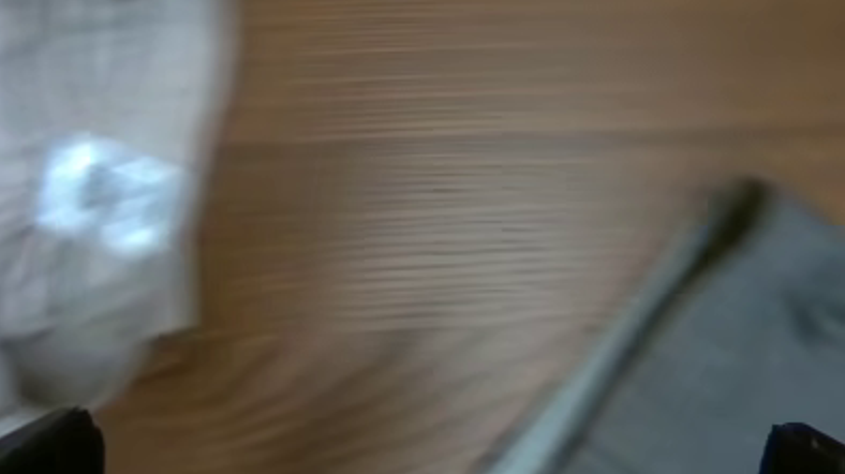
Q1. Exercise: find the lateral displacement from the fingertips to the stitched grey cloth near x=773, y=331.
1: right 0.161 meters
2: left 0.161 meters
A1. 1

